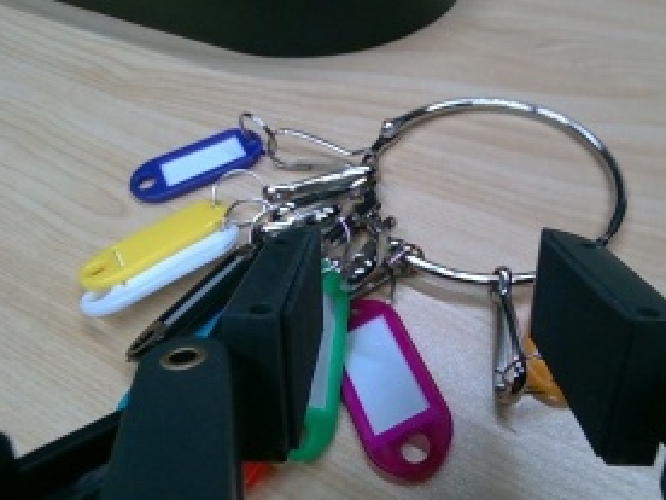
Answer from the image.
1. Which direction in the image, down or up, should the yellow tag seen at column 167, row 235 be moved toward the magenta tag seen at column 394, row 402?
down
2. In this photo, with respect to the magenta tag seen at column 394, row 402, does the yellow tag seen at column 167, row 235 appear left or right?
left
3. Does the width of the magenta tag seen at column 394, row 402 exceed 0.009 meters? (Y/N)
Y
